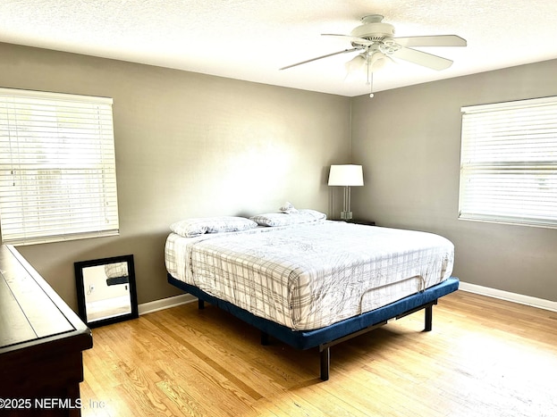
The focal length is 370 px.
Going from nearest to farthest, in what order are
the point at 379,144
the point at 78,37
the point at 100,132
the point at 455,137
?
1. the point at 78,37
2. the point at 100,132
3. the point at 455,137
4. the point at 379,144

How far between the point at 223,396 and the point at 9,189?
2329 millimetres

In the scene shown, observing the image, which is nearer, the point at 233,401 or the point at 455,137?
the point at 233,401

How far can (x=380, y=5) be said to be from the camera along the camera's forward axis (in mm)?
2285

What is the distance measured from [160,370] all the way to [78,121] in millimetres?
2173

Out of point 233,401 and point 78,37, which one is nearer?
point 233,401

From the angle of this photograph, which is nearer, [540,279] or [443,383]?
[443,383]

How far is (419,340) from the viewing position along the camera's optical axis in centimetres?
298

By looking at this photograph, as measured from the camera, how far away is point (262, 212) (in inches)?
176

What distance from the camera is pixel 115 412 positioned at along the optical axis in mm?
2106

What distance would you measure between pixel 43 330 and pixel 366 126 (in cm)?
477

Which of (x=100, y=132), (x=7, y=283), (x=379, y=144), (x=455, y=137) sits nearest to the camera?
(x=7, y=283)

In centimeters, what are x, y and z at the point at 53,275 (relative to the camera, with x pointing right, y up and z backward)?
(-191, -57, -319)

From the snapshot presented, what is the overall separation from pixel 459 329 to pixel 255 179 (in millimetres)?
2579

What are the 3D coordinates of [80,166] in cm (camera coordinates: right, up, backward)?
(-172, 37, -326)

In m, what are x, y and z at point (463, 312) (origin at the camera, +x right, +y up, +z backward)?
(1.78, -1.00, -3.58)

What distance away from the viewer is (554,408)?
2085 millimetres

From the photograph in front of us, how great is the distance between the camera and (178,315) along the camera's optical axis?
11.8ft

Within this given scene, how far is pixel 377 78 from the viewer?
4198 millimetres

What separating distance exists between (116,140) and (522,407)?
11.8 feet

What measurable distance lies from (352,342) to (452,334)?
0.86 meters

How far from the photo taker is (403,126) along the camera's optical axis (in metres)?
4.69

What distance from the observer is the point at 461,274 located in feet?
13.9
